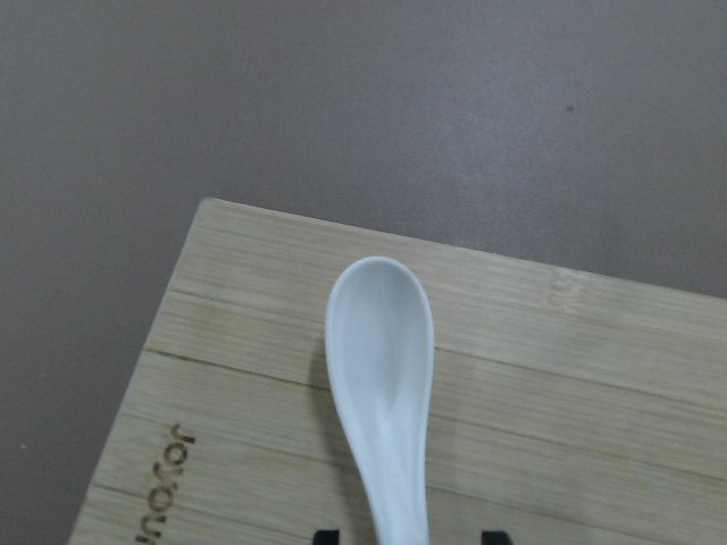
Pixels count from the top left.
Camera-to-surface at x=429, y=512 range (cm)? Roughly 16.3 centimetres.
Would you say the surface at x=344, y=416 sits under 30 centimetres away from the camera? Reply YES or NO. YES
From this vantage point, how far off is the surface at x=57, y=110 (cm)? Around 24.2 centimetres.
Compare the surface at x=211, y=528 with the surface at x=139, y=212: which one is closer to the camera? The surface at x=211, y=528 is closer.
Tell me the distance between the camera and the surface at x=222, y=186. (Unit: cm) Roughly 22.7 centimetres.
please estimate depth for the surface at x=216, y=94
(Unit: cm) 24.6 centimetres, roughly.
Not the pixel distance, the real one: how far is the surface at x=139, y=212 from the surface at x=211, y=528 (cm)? Looks like 12.9 centimetres.
